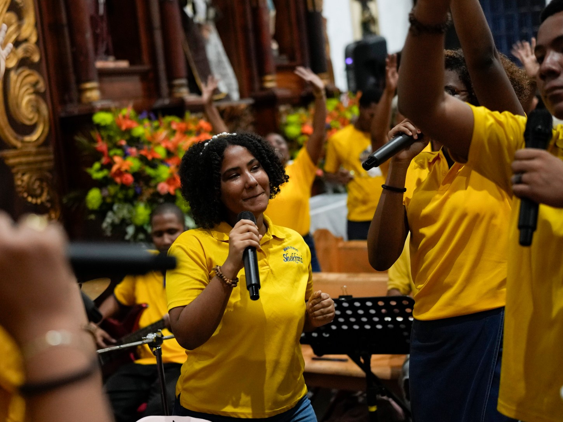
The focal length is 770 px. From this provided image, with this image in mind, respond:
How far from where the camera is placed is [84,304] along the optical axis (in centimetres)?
315

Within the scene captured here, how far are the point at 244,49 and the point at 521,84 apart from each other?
5240 mm

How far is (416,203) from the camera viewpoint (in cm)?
259

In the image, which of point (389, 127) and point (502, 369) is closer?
point (502, 369)

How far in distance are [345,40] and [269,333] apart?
9.40 meters

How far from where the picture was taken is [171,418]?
2.29 m

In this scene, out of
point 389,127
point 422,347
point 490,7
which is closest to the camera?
point 422,347

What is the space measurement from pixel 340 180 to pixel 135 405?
2.81 meters

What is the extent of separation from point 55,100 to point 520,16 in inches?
334

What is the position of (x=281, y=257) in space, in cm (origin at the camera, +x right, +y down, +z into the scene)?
(0, 16, 260)

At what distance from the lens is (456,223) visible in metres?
2.49

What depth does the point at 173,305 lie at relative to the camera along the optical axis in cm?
242

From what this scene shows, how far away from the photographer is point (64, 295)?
0.97m

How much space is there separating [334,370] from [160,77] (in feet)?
11.4

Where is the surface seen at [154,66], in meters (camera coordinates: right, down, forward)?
(-1.09, -1.24, 6.52)

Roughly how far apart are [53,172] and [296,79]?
11.9 ft

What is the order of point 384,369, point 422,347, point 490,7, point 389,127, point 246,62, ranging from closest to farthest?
point 422,347
point 384,369
point 389,127
point 246,62
point 490,7

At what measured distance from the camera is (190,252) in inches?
98.6

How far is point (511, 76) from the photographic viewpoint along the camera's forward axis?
2785mm

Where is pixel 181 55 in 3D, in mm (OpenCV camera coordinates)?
(-876, -1357, 6671)

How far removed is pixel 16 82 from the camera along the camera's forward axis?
17.1 ft

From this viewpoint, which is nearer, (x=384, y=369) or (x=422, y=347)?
(x=422, y=347)

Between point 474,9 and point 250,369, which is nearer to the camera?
point 474,9
